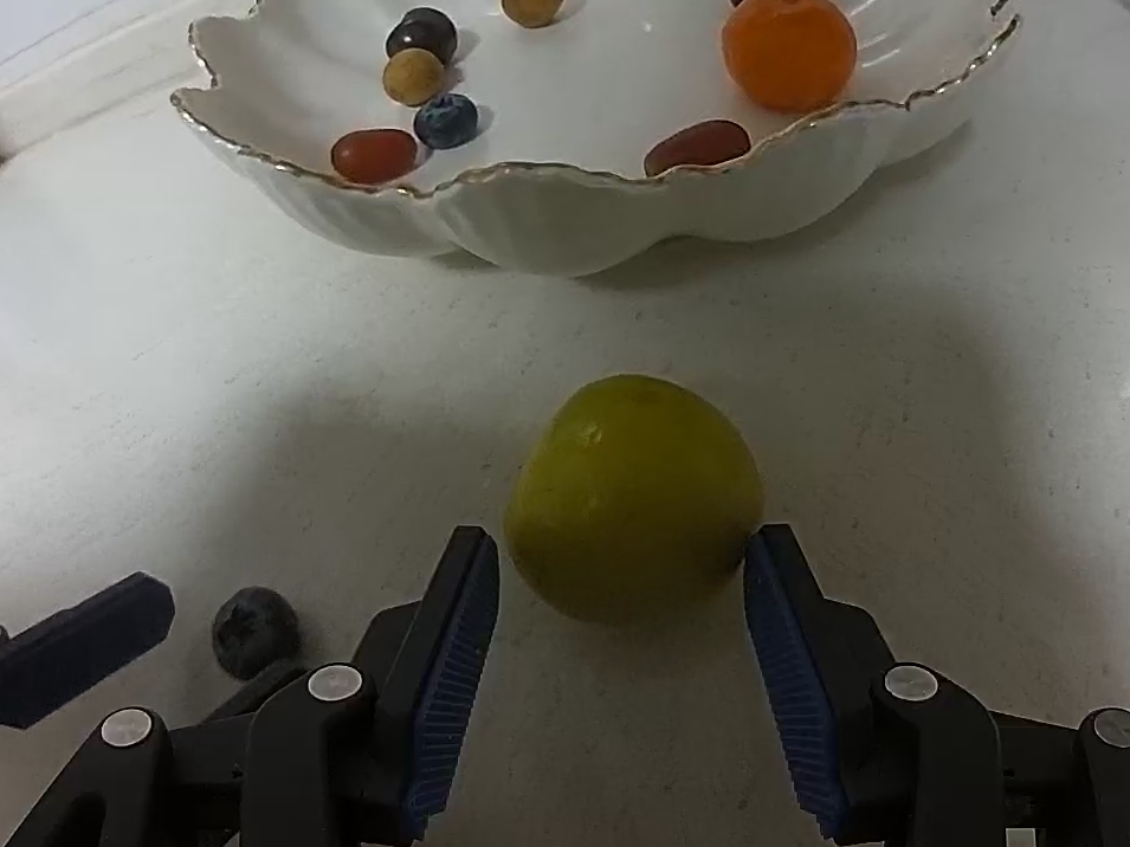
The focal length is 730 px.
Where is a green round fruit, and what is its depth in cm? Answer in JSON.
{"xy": [632, 495], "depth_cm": 11.6}
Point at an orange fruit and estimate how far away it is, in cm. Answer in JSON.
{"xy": [789, 49], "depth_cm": 21.4}
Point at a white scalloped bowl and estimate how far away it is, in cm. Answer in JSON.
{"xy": [612, 228], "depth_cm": 15.4}
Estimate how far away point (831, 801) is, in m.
0.067
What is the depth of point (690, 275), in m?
0.204
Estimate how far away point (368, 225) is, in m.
0.165
